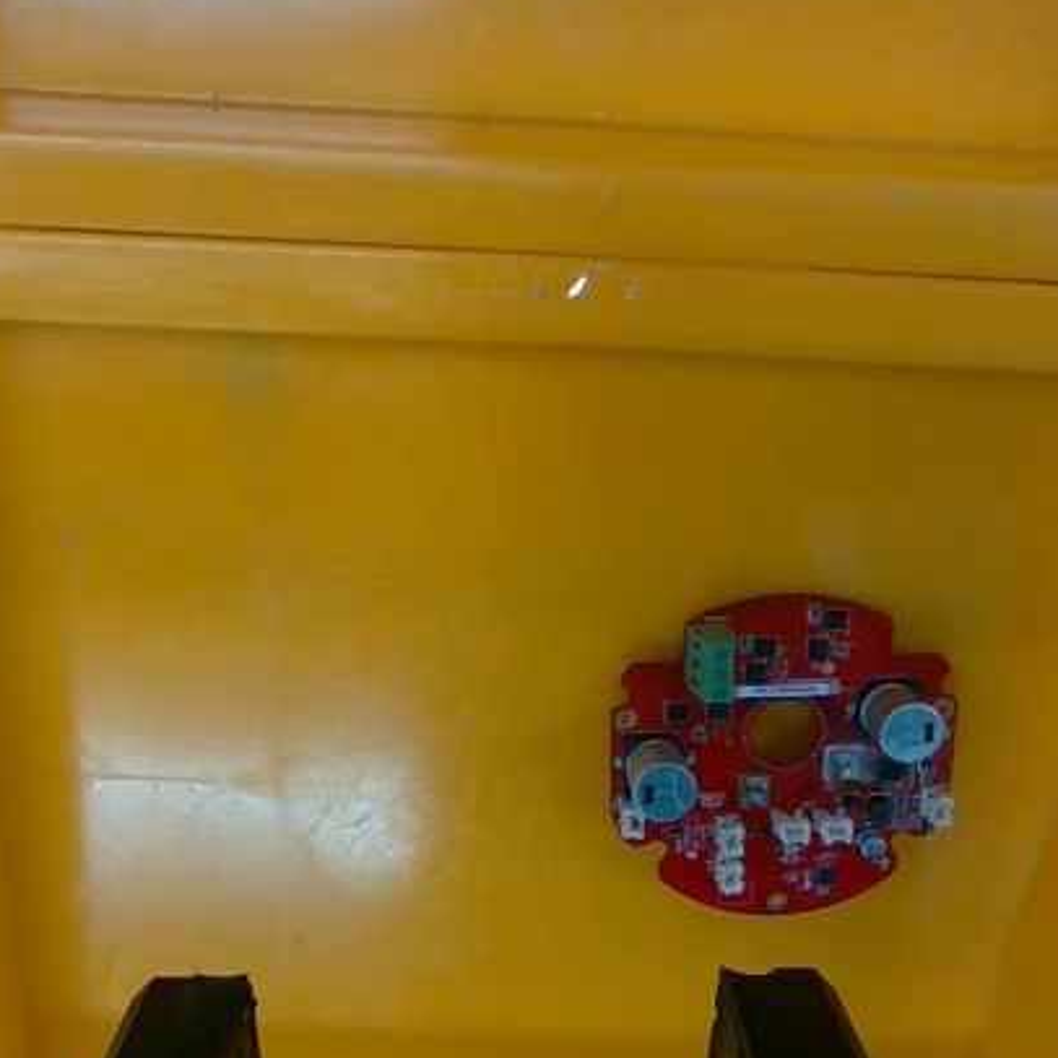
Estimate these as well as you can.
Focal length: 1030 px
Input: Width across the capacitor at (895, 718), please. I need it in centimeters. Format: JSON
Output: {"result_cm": 2.1}
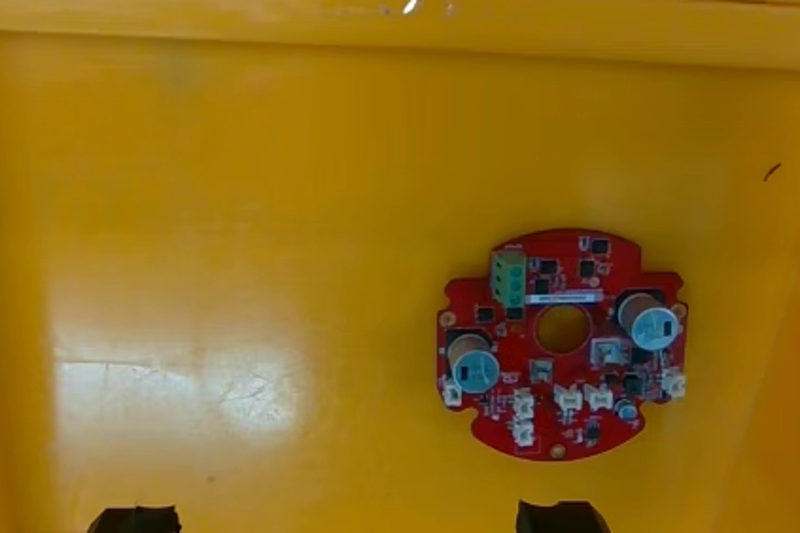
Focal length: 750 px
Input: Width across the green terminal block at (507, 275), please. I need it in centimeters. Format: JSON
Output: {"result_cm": 1.2}
